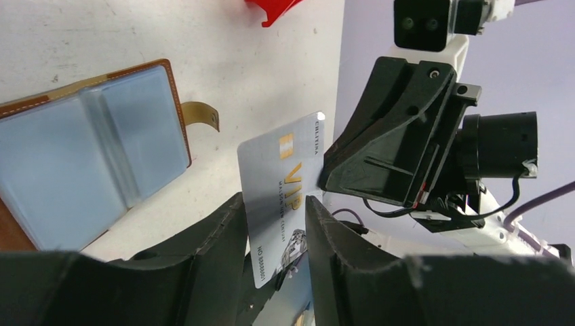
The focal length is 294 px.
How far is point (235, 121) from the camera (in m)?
0.358
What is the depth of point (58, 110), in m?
0.174
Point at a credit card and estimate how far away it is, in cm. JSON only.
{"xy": [281, 180], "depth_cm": 14.2}
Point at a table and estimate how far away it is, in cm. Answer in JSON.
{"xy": [135, 34], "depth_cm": 21.6}
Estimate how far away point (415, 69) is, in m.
0.202
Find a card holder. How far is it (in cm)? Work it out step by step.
Location: (129, 129)
Opposite edges: (72, 85), (110, 226)
Apparent size = √((110 − 72)² + (226 − 85)²) = 146 px
Actual size ≈ 10.1 cm
Depth = focal length × actual size ÷ apparent size = 294 × 10.1 ÷ 146 = 20.3 cm
